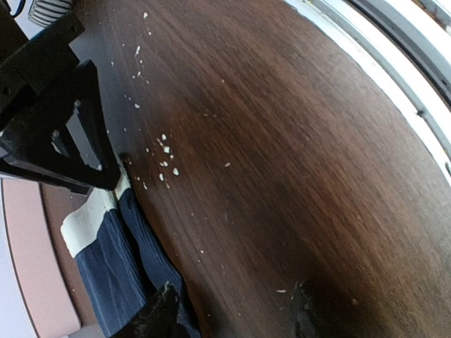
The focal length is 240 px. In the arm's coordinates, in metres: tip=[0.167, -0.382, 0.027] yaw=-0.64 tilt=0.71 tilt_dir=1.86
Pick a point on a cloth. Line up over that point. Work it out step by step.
Cloth: pixel (124, 264)
Where the gripper would land: (254, 284)
Error right in the image: about -0.098 m
Error up in the image: about -0.013 m, after correcting for the viewing angle (in raw pixels, the point is above the landing spot)
Image right, in the arm's axes = (cos(yaw), sin(yaw)) = (cos(-0.64), sin(-0.64)) = (0.802, -0.597)
Image up, in the arm's axes = (-sin(yaw), cos(yaw)) = (0.597, 0.802)
Move = error right * image right + error up * image up = -0.098 * (0.802, -0.597) + (-0.013) * (0.597, 0.802) = (-0.086, 0.048) m
Goal = tip + move = (0.167, -0.382) + (-0.086, 0.048) = (0.081, -0.334) m
Length of the move = sqrt((-0.086)^2 + 0.048^2) = 0.098 m
Lined up before moving (within 0.02 m)? 0.098 >= 0.02, so no
